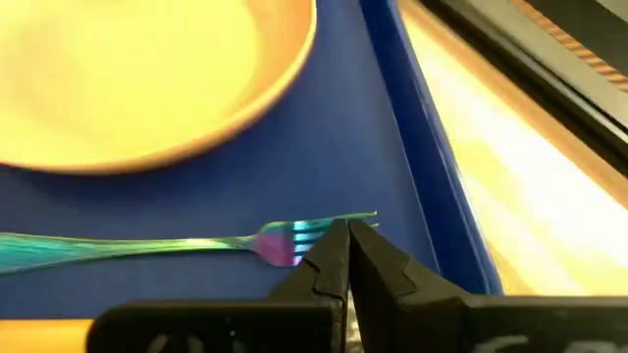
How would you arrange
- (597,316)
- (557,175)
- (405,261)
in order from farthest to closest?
1. (557,175)
2. (405,261)
3. (597,316)

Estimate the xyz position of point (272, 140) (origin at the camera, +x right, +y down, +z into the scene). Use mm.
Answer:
(-30, -23, 201)

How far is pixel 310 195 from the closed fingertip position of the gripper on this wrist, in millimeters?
80

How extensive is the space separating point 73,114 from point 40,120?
0.62 inches

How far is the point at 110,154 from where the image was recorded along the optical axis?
0.18 metres

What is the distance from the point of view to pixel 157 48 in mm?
217

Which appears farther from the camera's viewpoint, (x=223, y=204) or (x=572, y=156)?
(x=572, y=156)

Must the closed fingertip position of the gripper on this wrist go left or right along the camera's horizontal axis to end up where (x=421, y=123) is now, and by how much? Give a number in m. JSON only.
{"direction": "right", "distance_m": 0.053}

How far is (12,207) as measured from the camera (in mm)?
164

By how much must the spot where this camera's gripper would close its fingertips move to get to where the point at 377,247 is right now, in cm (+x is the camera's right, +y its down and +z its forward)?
(0.4, -0.1, -2.8)

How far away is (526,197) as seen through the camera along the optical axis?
0.677ft

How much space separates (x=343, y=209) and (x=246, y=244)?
5.8 cm

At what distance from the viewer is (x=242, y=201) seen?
0.592 ft

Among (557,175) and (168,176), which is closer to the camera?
(168,176)

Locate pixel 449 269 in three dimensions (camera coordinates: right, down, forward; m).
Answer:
(0.071, 0.050, 0.173)

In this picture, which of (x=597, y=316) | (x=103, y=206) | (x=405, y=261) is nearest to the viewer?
(x=597, y=316)

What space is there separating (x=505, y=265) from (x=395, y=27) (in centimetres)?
17.6

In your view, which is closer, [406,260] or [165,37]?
[406,260]

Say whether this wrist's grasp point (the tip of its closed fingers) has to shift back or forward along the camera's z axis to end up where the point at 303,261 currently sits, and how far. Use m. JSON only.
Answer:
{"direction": "back", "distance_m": 0.036}

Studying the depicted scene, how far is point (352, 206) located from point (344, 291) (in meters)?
0.13

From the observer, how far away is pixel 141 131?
18.8 centimetres

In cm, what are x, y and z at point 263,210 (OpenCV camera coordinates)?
(-3.2, 1.9, 18.0)

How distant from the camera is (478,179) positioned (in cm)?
20.8

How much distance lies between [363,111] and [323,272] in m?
0.17

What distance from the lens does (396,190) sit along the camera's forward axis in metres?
0.20

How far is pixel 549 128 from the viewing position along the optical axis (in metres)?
0.23

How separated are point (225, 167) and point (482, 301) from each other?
171mm
